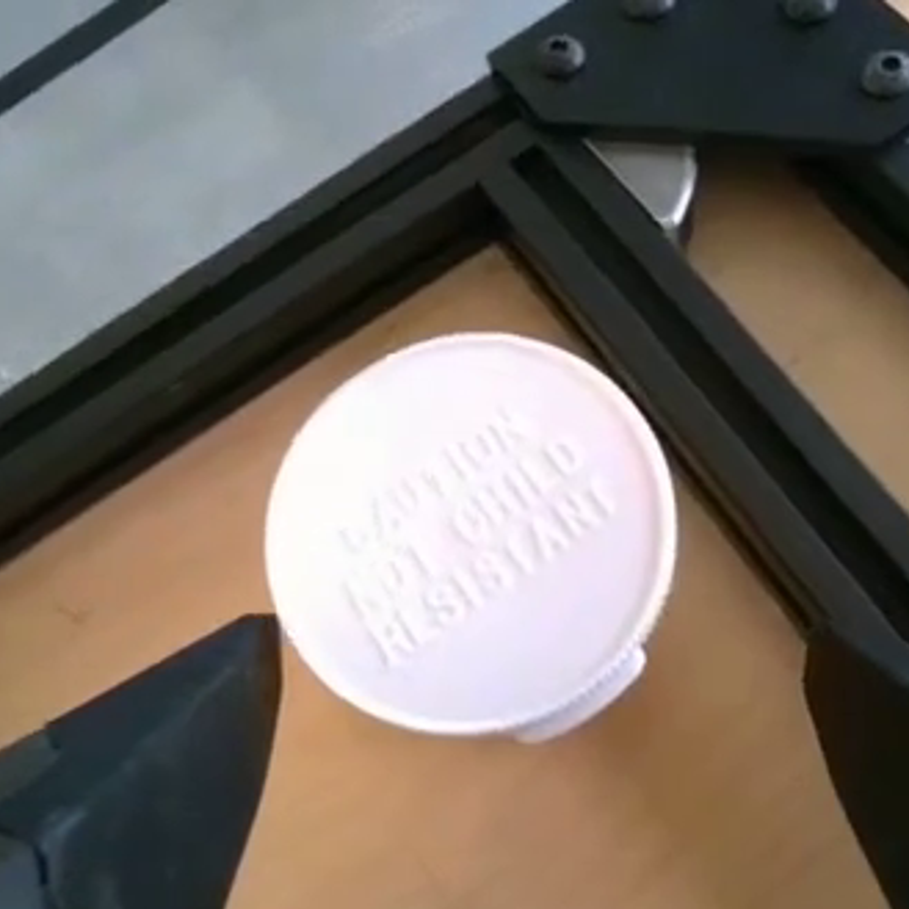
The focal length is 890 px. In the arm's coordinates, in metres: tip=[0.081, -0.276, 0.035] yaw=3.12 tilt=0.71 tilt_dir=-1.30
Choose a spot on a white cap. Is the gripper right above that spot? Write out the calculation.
White cap: pixel (471, 515)
Spot straight below the gripper: (553, 643)
Error right in the picture: about -0.006 m
Error up in the picture: about 0.012 m
Picture right, in the arm's axes = (cos(yaw), sin(yaw)) = (cos(3.12), sin(3.12)) = (-1.000, 0.022)
Picture up, in the arm's axes = (-sin(yaw), cos(yaw)) = (-0.022, -1.000)
Move = error right * picture right + error up * picture up = -0.006 * (-1.000, 0.022) + 0.012 * (-0.022, -1.000) = (0.006, -0.012) m
Target = tip + move = (0.081, -0.276) + (0.006, -0.012) = (0.087, -0.288) m
Distance to move = sqrt(0.006^2 + (-0.012)^2) = 0.013 m
Lined up (within 0.02 m)? 0.013 < 0.02, so yes
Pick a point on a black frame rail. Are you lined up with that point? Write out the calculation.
Black frame rail: pixel (810, 81)
Spot straight below the gripper: (553, 643)
Error right in the picture: about 0.044 m
Error up in the picture: about 0.100 m
Picture right, in the arm's axes = (cos(yaw), sin(yaw)) = (cos(3.12), sin(3.12)) = (-1.000, 0.022)
Picture up, in the arm's axes = (-sin(yaw), cos(yaw)) = (-0.022, -1.000)
Move = error right * picture right + error up * picture up = 0.044 * (-1.000, 0.022) + 0.100 * (-0.022, -1.000) = (-0.046, -0.099) m
Target = tip + move = (0.081, -0.276) + (-0.046, -0.099) = (0.035, -0.375) m
Distance to move = sqrt((-0.046)^2 + (-0.099)^2) = 0.109 m
Lined up (within 0.02 m)? 0.109 >= 0.02, so no
